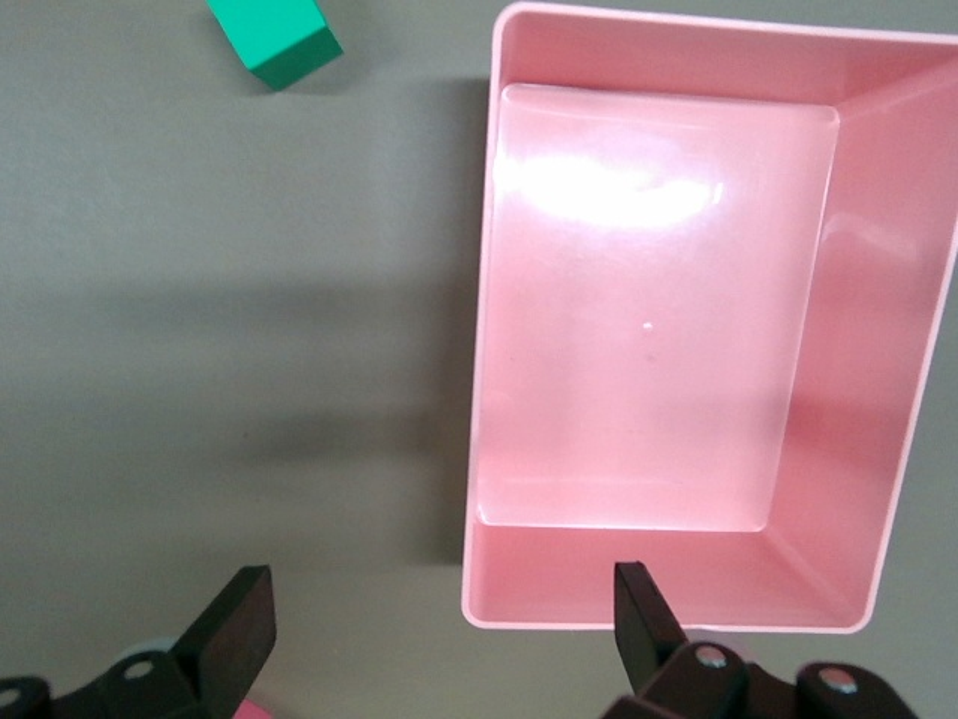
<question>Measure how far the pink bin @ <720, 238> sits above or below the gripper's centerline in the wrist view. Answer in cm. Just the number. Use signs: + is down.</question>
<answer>-11</answer>
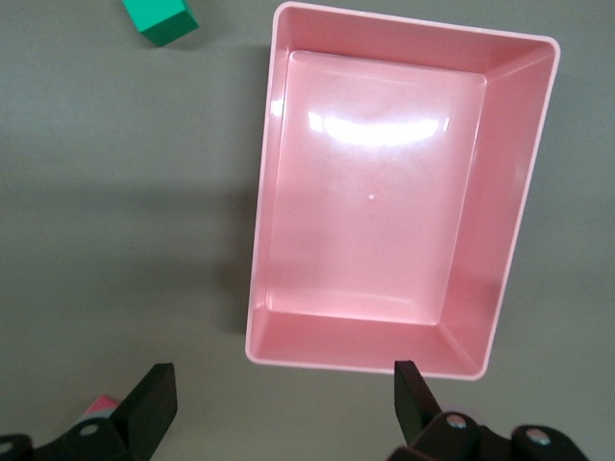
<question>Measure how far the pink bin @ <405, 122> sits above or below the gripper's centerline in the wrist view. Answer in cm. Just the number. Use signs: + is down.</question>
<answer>-15</answer>
